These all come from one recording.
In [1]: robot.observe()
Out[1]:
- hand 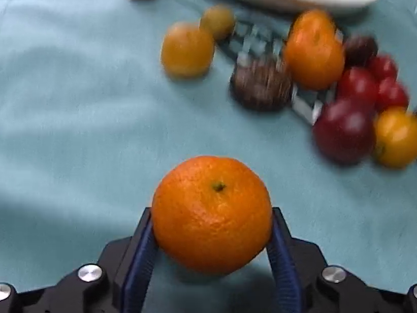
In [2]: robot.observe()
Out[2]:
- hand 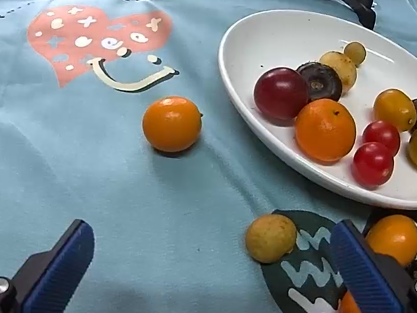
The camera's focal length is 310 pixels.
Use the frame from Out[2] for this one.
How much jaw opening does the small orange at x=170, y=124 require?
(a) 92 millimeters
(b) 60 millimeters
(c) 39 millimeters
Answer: (c) 39 millimeters
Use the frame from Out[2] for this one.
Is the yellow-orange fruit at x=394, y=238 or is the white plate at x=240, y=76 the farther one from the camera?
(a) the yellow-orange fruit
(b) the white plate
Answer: (b) the white plate
